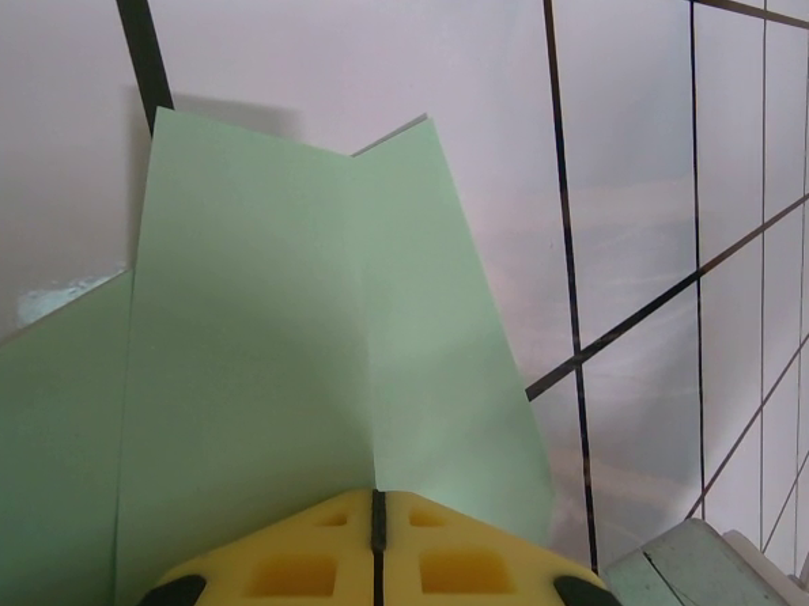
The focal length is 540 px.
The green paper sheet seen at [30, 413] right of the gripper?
no
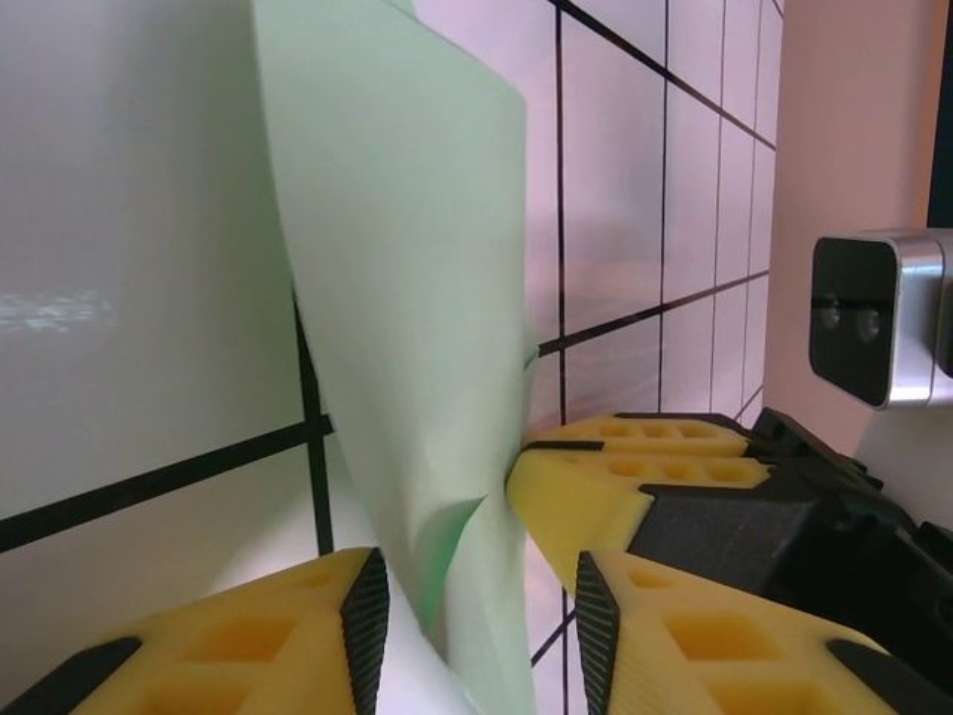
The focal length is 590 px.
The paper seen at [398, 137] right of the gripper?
no
